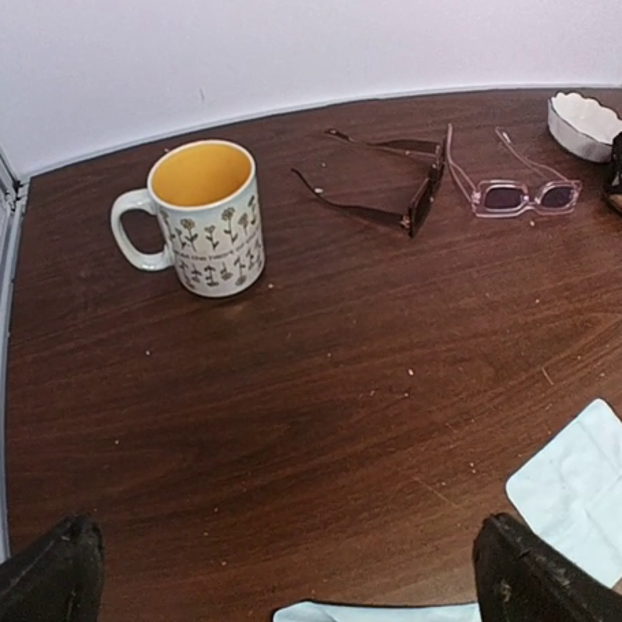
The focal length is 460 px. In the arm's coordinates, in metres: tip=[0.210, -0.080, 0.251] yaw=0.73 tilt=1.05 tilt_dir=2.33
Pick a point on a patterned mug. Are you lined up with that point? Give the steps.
Patterned mug: pixel (212, 263)
Spot straight below the gripper: (303, 580)
Offset right in the picture ~ -0.072 m
Offset up in the picture ~ 0.242 m
Picture right, in the arm's axes = (cos(yaw), sin(yaw)) = (cos(0.73), sin(0.73)) = (0.745, 0.667)
Picture up, in the arm's axes = (-sin(yaw), cos(yaw)) = (-0.667, 0.745)
Move = offset right * picture right + offset up * picture up = -0.072 * (0.745, 0.667) + 0.242 * (-0.667, 0.745) = (-0.215, 0.132) m
Target = tip + move = (0.210, -0.080) + (-0.215, 0.132) = (-0.005, 0.052) m
Distance to move = sqrt((-0.215)**2 + 0.132**2) = 0.252 m
Lined up (within 0.02 m)? 0.252 >= 0.02, so no
